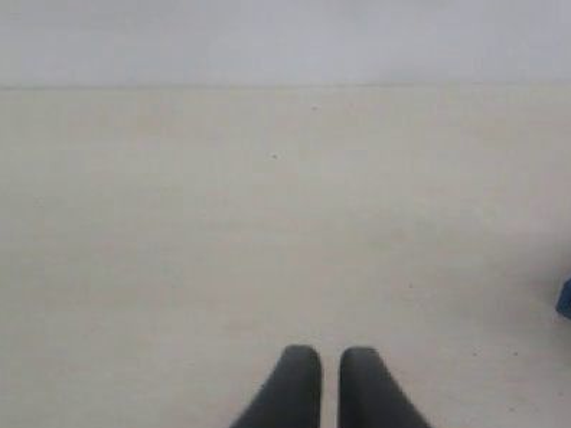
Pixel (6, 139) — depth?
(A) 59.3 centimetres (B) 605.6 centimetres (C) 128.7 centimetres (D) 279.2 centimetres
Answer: A
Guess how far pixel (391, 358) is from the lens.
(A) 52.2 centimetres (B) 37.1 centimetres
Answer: B
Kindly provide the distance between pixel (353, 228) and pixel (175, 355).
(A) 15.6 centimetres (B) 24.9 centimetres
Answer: A
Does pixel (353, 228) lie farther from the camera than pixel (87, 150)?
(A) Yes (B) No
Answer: B
